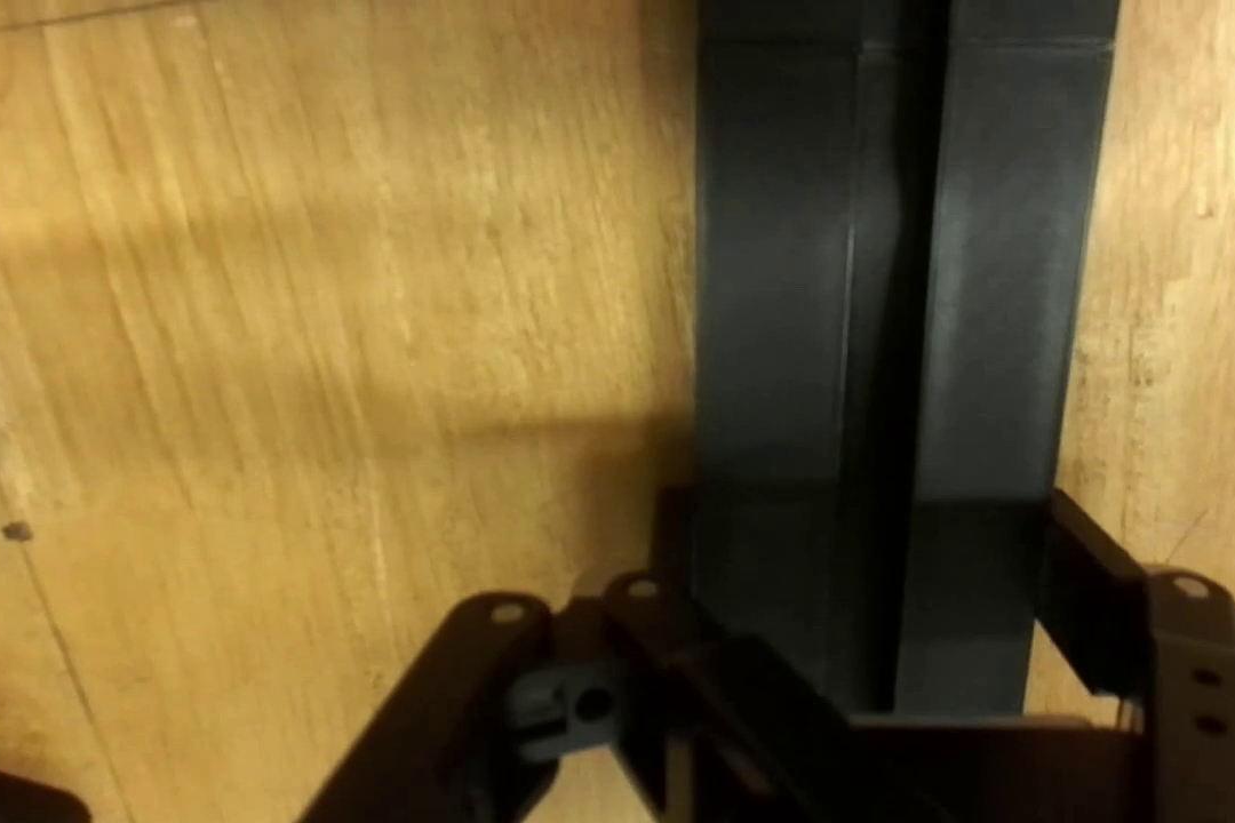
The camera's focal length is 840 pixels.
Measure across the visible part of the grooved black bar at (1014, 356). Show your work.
True size: about 2.4 cm
Opposite edges: (926, 349), (1067, 361)
Size in the image = sqrt((1067 - 926)^2 + (361 - 349)^2) = 142 px
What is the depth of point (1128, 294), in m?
0.153
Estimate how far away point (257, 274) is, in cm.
15.1
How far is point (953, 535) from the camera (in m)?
0.149
